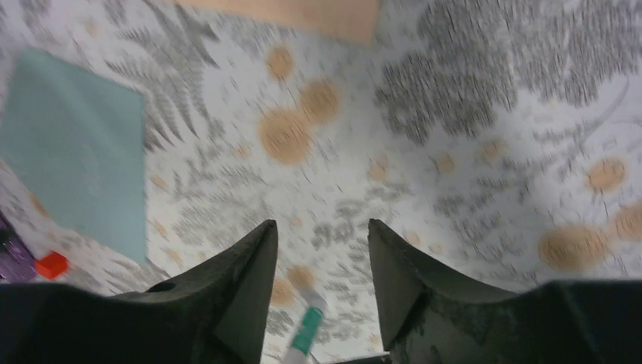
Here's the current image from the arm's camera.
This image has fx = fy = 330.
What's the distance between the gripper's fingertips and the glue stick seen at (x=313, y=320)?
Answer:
Approximately 7.4 in.
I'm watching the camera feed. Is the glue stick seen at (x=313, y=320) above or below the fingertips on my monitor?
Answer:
Below.
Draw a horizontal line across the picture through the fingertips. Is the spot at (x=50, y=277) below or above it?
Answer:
Below.
